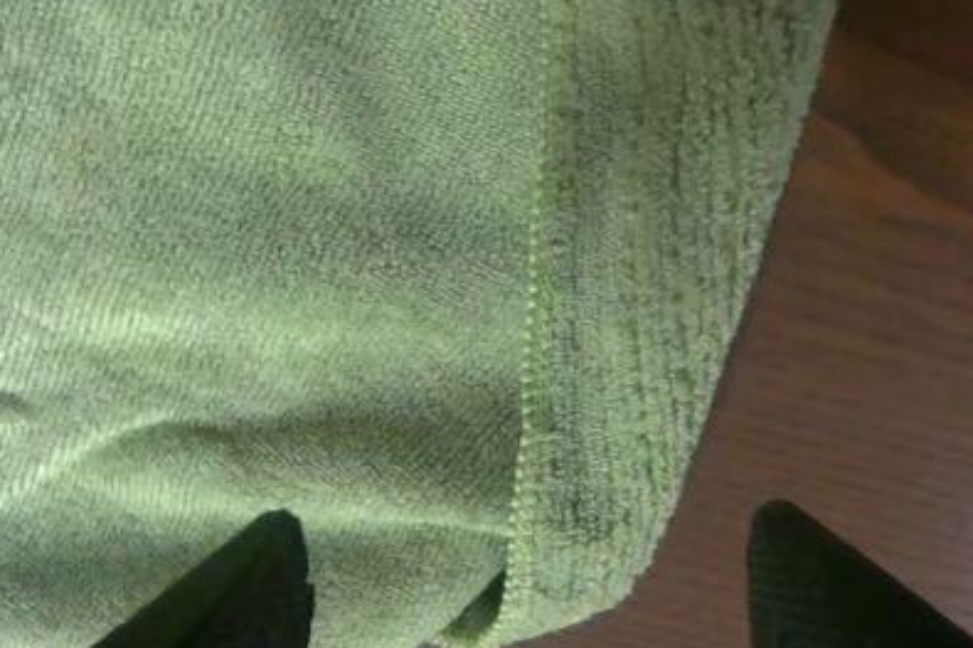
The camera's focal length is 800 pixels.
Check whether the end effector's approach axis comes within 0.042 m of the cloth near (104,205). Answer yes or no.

No

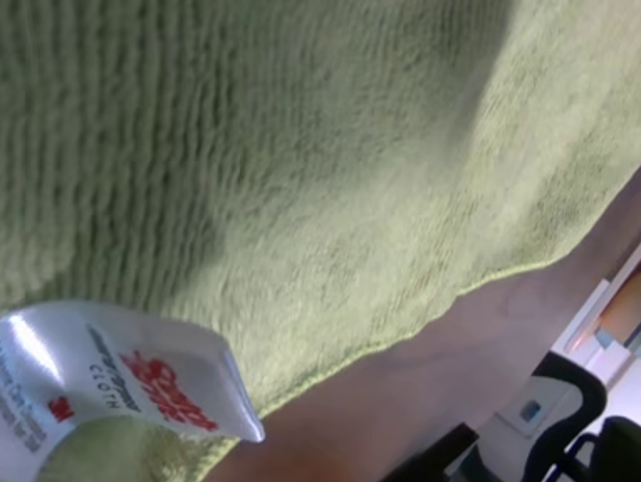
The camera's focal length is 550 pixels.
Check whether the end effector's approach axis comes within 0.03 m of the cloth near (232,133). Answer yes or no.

No

